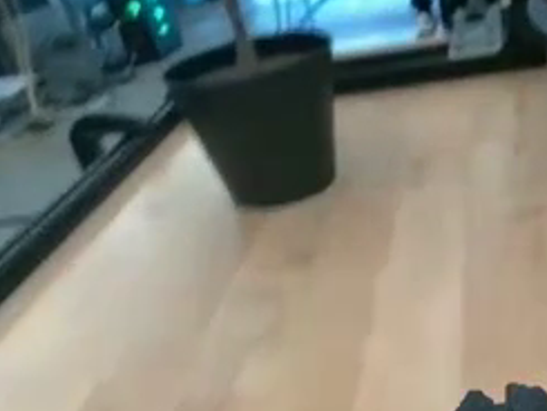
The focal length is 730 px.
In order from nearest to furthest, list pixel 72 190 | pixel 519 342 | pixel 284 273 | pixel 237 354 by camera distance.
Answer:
pixel 519 342, pixel 237 354, pixel 284 273, pixel 72 190

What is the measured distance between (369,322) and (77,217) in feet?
1.033

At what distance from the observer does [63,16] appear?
5066 mm

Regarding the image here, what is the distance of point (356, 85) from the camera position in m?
0.751

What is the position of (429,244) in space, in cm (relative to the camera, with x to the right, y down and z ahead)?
(9.5, 2.4, 43.6)

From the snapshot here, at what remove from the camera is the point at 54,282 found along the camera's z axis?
531 millimetres

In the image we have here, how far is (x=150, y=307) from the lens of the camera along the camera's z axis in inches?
18.18

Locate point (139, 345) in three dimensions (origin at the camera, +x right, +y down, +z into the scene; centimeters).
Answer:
(-7.4, 8.0, 42.8)

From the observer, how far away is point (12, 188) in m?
3.641

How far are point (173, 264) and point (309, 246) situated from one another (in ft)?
0.314

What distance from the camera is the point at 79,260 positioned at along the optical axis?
1.809ft

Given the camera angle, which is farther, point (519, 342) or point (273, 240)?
point (273, 240)

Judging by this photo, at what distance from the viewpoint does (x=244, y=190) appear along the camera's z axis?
0.548 meters

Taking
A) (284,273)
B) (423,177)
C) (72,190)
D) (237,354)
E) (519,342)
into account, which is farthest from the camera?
(72,190)

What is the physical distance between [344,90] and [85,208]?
28.2cm

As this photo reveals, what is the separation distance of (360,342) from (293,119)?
197 millimetres

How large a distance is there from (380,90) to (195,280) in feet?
1.131

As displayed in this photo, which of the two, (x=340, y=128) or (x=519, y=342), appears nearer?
(x=519, y=342)

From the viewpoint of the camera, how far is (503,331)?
1.117 feet

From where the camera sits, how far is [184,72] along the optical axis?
1.869ft

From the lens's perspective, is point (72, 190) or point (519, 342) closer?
point (519, 342)

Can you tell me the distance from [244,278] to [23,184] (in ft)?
11.126

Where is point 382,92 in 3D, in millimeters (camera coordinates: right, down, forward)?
(110, -112, 730)
